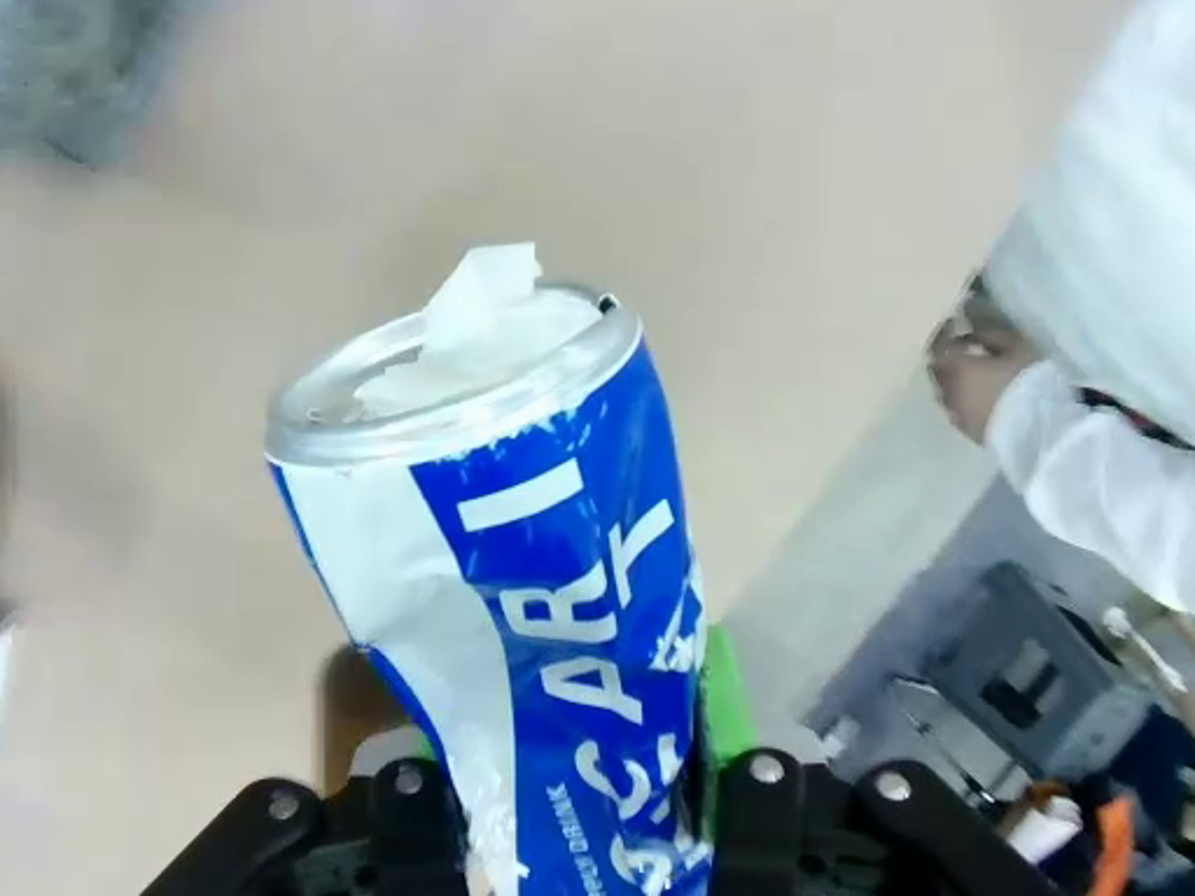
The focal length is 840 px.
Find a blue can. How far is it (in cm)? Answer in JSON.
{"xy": [495, 540], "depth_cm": 9.6}
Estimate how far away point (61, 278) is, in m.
0.253
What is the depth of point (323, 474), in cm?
9.5
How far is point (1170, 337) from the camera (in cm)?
37.3
